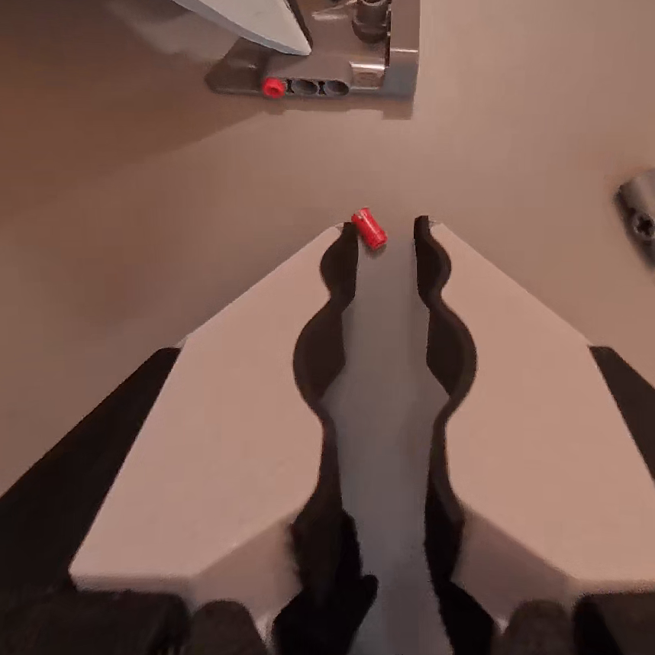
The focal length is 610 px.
Prompt: Need the closer of the surface at 255,386 and the surface at 119,175 to the camera.
Response: surface at 255,386

Prompt: How far does the surface at 449,24 lie from the point of view of this shot? I need it in inches. Digits only.
Response: 6.2

Prompt: Checking: how far is the surface at 524,241 from my camera right now? I need it in inches. Digits only.
Response: 6.1

Prompt: Compute the depth of the surface at 111,78 in camera coordinates. I need it in inches. Digits only.
Response: 6.4

Prompt: depth of the surface at 285,634
I need it in inches. Digits only.
Response: 6.1

